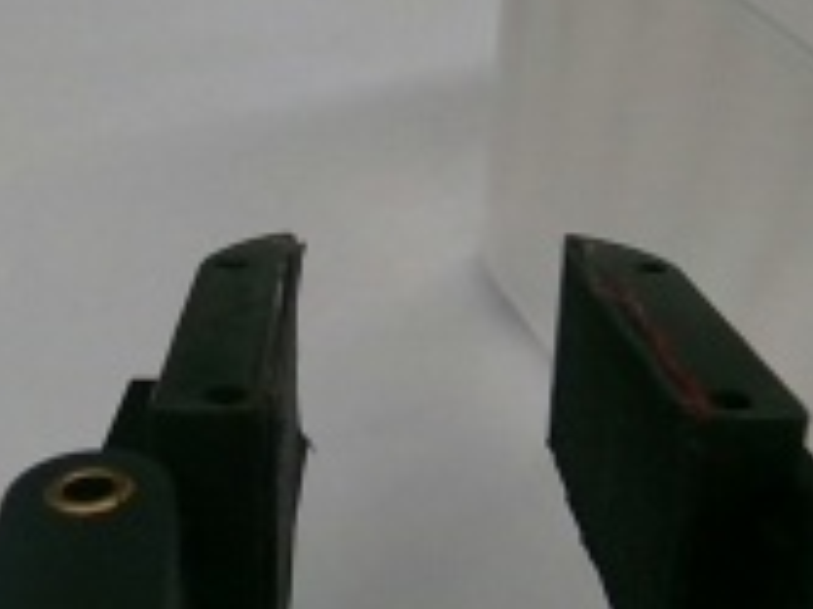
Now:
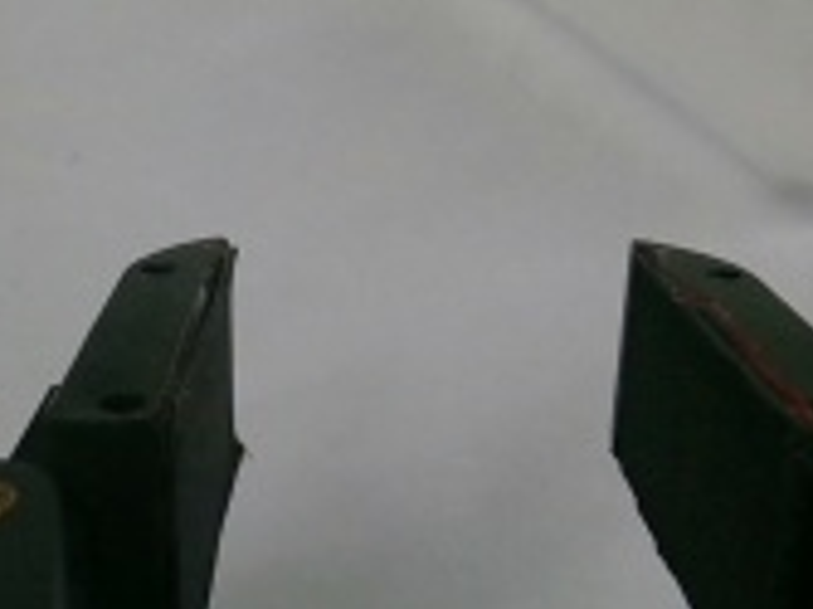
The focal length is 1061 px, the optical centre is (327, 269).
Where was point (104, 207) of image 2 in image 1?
hidden
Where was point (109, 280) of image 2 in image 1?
out of view
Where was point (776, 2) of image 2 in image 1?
out of view
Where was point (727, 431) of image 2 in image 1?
on the gripper
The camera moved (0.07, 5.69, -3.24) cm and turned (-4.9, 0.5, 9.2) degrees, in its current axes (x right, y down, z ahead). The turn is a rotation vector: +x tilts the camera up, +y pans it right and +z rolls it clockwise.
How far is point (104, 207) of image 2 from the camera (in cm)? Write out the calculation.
Same point in image 1: hidden, so can't triangulate
Depth ≈ 19.9 cm
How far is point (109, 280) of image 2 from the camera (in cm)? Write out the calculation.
Same point in image 1: out of view, so can't triangulate
Depth ≈ 18.8 cm
